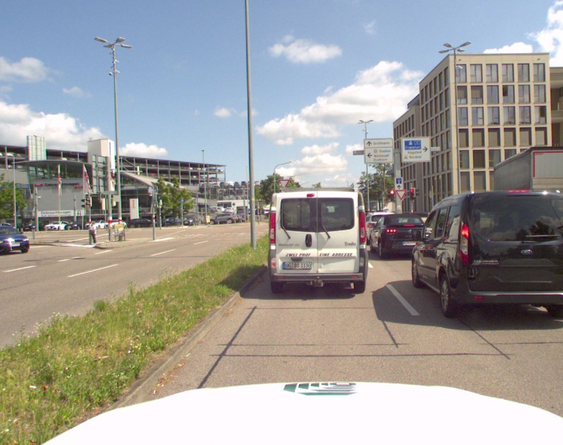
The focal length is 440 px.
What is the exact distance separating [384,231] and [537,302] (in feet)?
26.8

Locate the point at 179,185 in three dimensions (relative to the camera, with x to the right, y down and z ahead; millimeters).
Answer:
(-13671, -5098, 61828)

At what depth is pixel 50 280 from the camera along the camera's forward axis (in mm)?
12176

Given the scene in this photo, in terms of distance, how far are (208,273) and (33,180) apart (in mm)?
81145

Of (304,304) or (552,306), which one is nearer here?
(552,306)

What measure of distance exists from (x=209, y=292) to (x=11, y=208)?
6496 cm

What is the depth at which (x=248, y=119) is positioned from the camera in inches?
645

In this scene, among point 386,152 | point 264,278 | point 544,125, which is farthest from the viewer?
point 544,125

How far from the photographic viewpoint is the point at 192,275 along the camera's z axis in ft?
34.1

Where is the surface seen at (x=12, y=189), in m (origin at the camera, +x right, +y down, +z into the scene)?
(-36.53, -4.54, 63.91)

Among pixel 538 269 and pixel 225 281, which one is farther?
pixel 225 281

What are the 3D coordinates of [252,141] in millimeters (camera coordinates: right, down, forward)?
(-996, -2935, 16391)

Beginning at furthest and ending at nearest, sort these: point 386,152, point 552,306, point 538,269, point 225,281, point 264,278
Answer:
point 386,152 → point 264,278 → point 225,281 → point 552,306 → point 538,269

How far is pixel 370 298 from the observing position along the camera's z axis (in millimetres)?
7832

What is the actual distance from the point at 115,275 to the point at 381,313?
8.34m

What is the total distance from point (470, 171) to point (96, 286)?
232 ft

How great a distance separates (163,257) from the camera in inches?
701

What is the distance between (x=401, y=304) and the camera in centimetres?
734

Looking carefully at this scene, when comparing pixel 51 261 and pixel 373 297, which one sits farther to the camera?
pixel 51 261

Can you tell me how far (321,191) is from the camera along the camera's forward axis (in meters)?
8.19

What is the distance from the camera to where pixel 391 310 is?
6.95 m

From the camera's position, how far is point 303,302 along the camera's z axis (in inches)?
300

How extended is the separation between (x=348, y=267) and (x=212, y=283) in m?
2.66
